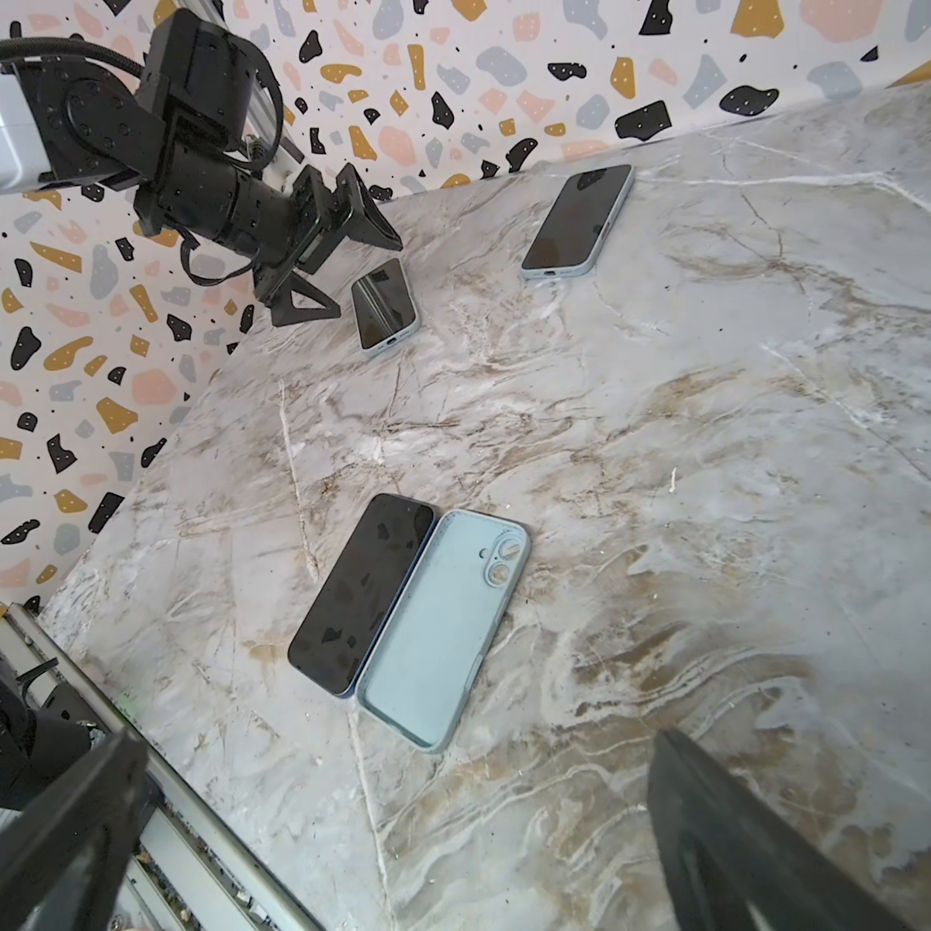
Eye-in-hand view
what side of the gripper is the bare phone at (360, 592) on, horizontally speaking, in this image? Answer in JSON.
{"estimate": "left"}
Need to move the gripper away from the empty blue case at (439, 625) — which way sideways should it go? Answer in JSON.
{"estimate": "left"}
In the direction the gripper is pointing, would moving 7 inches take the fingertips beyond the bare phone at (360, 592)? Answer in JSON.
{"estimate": false}
